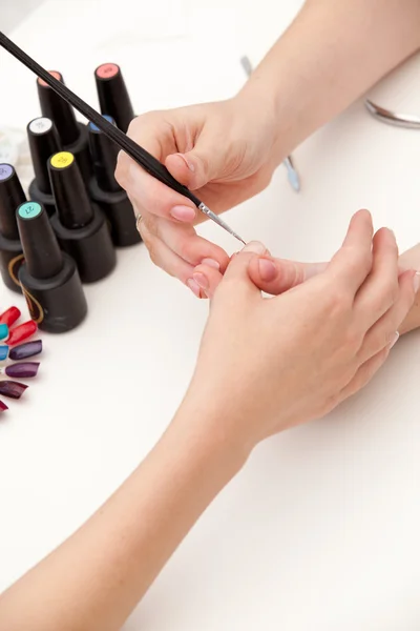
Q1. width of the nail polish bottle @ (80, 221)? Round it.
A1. 3 centimetres.

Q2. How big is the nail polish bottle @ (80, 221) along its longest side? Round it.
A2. 8 centimetres.

